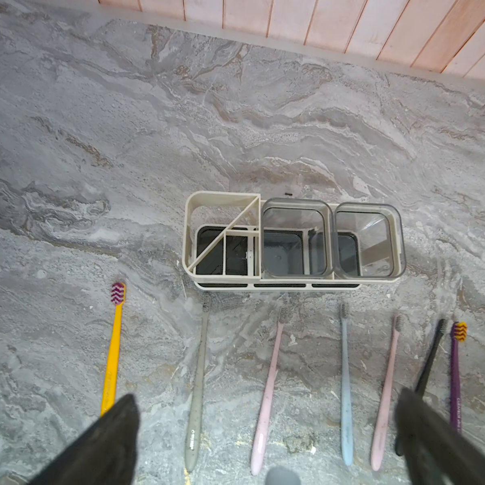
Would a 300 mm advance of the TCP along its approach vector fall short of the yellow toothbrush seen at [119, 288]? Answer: No.
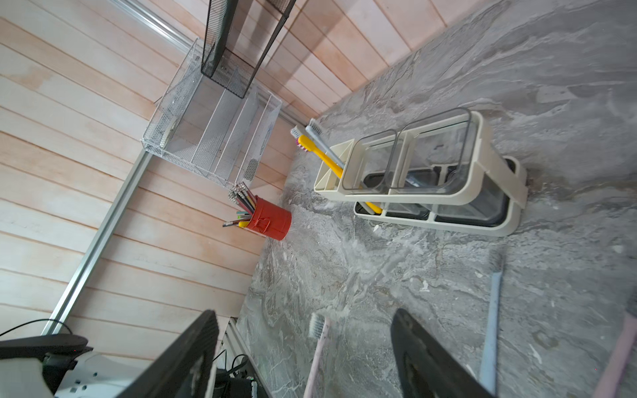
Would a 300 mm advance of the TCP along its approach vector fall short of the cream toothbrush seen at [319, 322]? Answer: No.
